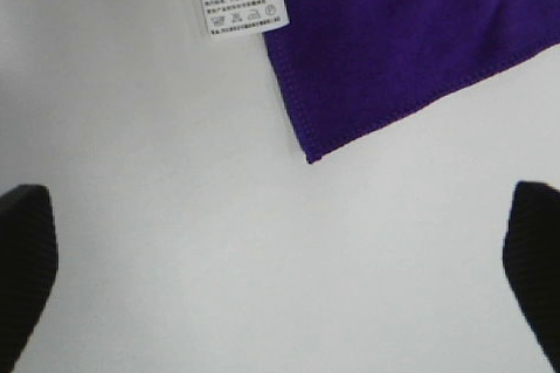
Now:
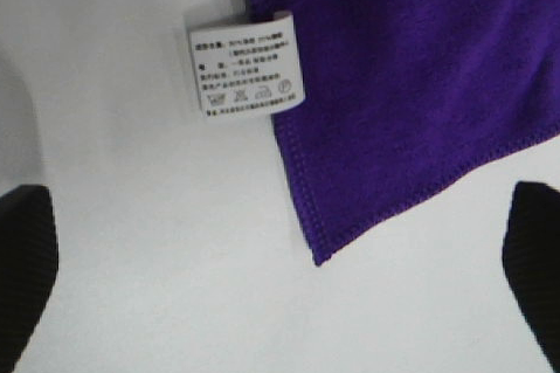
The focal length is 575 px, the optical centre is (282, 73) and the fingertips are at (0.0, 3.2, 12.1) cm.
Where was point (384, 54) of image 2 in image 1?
out of view
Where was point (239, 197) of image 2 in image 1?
[241, 103]
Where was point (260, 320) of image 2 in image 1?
[264, 209]
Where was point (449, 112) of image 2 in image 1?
[416, 44]
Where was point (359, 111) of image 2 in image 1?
[337, 39]
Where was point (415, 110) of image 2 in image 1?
[386, 40]
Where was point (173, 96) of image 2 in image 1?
[185, 21]
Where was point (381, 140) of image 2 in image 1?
[359, 64]
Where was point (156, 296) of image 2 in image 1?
[178, 183]
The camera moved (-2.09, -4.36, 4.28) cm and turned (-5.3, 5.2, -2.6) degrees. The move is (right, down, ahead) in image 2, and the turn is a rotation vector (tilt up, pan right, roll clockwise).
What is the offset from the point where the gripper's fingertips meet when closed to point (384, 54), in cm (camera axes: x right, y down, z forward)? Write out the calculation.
In image 1: out of view, so can't triangulate
Estimated depth ≈ 17.0 cm
Right of the camera = (x − centre x) × depth / focal length = (384 − 282) × 17.0 / 575 = 3.0 cm
Down from the camera = (y − centre y) × depth / focal length = (54 − 73) × 17.0 / 575 = -0.6 cm
Offset = (right, down, depth) − fingertips = (3.0, -0.6, 17.0) − (0.0, 3.2, 12.1) = (3.0, -3.8, 4.9) cm
Between the fingers? no
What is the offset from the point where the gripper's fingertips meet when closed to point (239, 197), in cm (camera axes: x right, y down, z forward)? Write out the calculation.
In image 1: (241, 103)
Lens distortion: small
Corrected for the turn = (241, 103) rotated by (5.3, -5.2, 2.6) degrees = (188, 47)
Parallax in y = 47 − 197 = -150 px
Pixels from centre = 47 − 73 = -26 px
Depth = (focal length × move down − pixels from centre × move ahead) / parallax = (575 × (-4.36) − (-26) × 4.28) / (-150) = (-2507 − (-111.28)) / (-150) = -2395.72 / (-150) = 16.0 cm
Right of the camera = (x − centre x) × depth / focal length = (239 − 282) × 16.0 / 575 = -1.2 cm
Down from the camera = (y − centre y) × depth / focal length = (197 − 73) × 16.0 / 575 = 3.5 cm
Offset = (right, down, depth) − fingertips = (-1.2, 3.5, 16.0) − (0.0, 3.2, 12.1) = (-1.2, 0.3, 3.9) cm
Between the fingers? no
